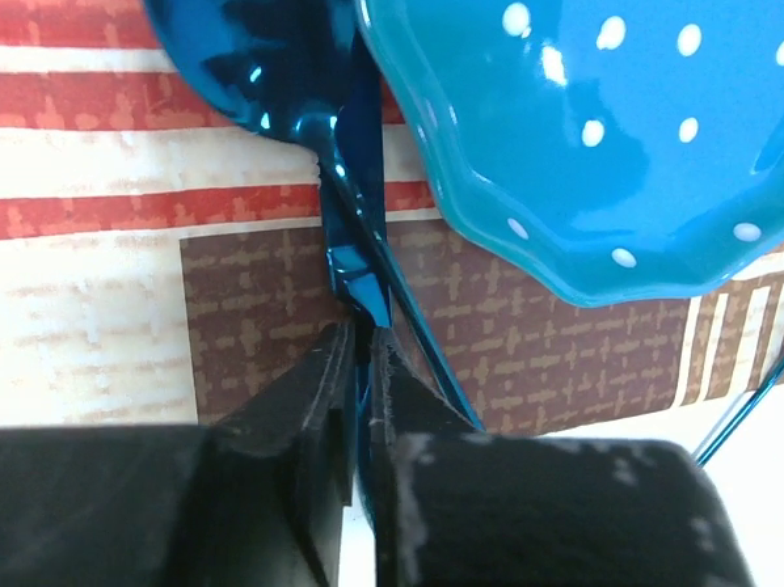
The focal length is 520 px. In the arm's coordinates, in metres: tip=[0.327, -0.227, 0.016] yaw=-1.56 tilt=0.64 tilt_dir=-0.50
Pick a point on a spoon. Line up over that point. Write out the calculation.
Spoon: at (258, 30)
Going straight down, the gripper lands at: (360, 325)
Offset right in the picture: about -0.025 m
Offset up in the picture: about 0.079 m
Picture right, in the arm's axes = (cos(yaw), sin(yaw)) = (cos(-1.56), sin(-1.56)) = (0.011, -1.000)
Picture up, in the arm's axes = (-sin(yaw), cos(yaw)) = (1.000, 0.011)
Move = offset right * picture right + offset up * picture up = -0.025 * (0.011, -1.000) + 0.079 * (1.000, 0.011) = (0.079, 0.026) m
Target = tip + move = (0.327, -0.227) + (0.079, 0.026) = (0.406, -0.201) m
Distance to move = sqrt(0.079^2 + 0.026^2) = 0.083 m
Lined up before moving (within 0.02 m)? 0.083 >= 0.02, so no
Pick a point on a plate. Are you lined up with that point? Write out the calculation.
Plate: at (599, 108)
Going straight down, the gripper lands at: (360, 325)
Offset right in the picture: about 0.070 m
Offset up in the picture: about 0.062 m
Picture right, in the arm's axes = (cos(yaw), sin(yaw)) = (cos(-1.56), sin(-1.56)) = (0.011, -1.000)
Picture up, in the arm's axes = (-sin(yaw), cos(yaw)) = (1.000, 0.011)
Move = offset right * picture right + offset up * picture up = 0.070 * (0.011, -1.000) + 0.062 * (1.000, 0.011) = (0.063, -0.069) m
Target = tip + move = (0.327, -0.227) + (0.063, -0.069) = (0.390, -0.296) m
Distance to move = sqrt(0.063^2 + (-0.069)^2) = 0.093 m
Lined up (within 0.02 m)? 0.093 >= 0.02, so no
